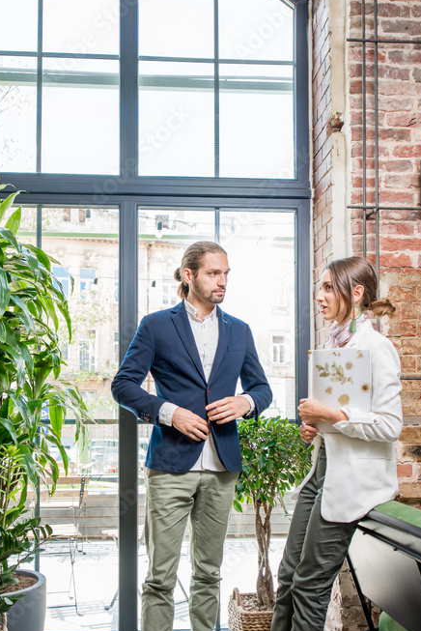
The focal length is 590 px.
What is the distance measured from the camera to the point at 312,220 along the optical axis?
9.91ft

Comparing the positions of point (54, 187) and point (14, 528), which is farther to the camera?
point (54, 187)

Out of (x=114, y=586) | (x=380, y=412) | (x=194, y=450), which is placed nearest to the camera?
(x=380, y=412)

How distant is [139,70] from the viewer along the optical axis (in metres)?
3.01

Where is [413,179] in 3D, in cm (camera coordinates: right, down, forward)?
(89, -59, 270)

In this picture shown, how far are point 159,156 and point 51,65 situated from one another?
69 centimetres

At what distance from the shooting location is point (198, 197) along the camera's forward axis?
2947mm

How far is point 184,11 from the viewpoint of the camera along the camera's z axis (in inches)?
121

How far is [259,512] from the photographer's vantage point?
2510mm

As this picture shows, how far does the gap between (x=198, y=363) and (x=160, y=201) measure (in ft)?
3.14

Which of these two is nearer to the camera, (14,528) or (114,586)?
(14,528)

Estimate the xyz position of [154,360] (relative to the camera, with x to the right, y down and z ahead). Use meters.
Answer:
(-0.23, 0.19, 2.39)

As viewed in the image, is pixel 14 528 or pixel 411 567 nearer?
pixel 411 567

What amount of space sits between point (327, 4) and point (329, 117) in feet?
1.71

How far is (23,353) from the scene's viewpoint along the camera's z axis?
1.98m

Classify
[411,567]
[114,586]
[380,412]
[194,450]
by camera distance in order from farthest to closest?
[114,586] → [194,450] → [380,412] → [411,567]

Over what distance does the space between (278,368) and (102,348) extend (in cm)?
87

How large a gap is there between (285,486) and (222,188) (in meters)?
1.44

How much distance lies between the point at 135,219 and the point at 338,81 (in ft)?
3.65

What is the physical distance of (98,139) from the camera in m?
2.95

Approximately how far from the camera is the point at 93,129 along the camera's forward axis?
9.67 feet

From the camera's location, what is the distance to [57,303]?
7.50 ft

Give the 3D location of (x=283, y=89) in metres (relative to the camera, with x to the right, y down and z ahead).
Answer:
(0.37, -1.14, 3.11)
